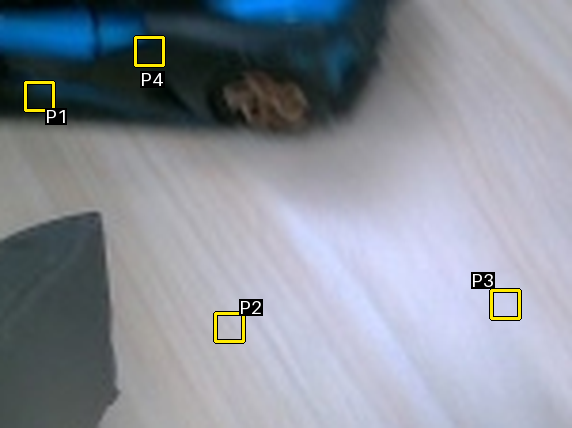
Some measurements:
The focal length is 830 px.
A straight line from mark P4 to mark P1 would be 29 mm long.
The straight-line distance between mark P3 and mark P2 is 51 mm.
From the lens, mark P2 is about 154 mm away.
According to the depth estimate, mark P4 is 159 mm from the camera.
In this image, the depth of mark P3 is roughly 150 mm.
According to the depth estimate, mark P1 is 172 mm from the camera.
